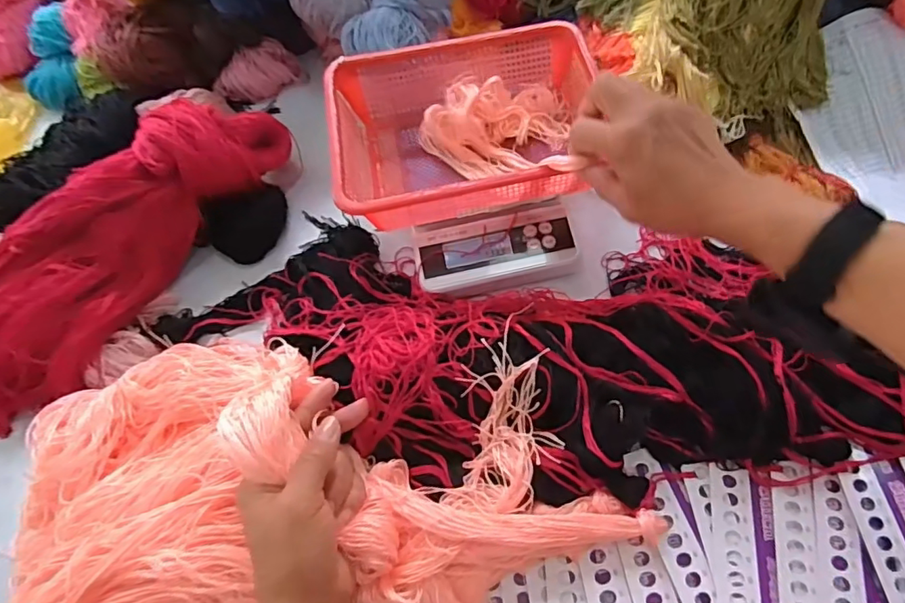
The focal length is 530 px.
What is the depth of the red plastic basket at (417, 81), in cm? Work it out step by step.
Edges: (325, 116), (597, 72)
Actual span ≈ 26.4 cm
Span in pixels = √((597 - 325)² + (116 - 72)²) = 276 px
Distance from the camera = focal length · actual span / span in pixels = 530 · 26.4 / 276 = 50.7 cm
